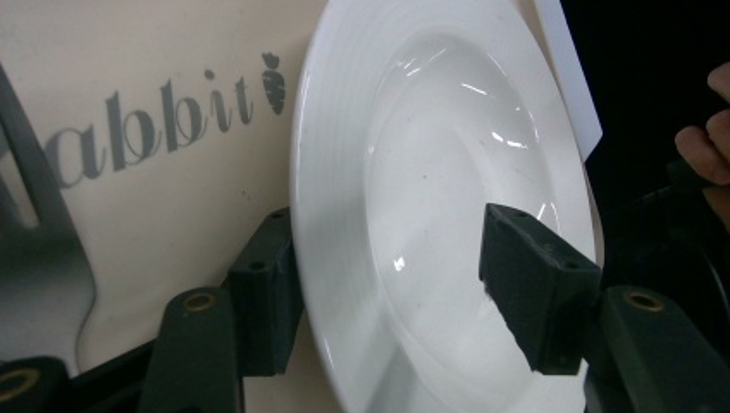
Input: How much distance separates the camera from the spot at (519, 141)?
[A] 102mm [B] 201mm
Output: [B]
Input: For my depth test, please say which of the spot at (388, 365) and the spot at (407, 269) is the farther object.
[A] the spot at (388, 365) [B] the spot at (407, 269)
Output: [B]
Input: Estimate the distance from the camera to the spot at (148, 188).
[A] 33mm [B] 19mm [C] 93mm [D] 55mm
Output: [C]
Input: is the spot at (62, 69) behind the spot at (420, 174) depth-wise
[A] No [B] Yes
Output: [A]
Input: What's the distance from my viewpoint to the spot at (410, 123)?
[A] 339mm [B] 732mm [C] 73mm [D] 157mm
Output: [D]
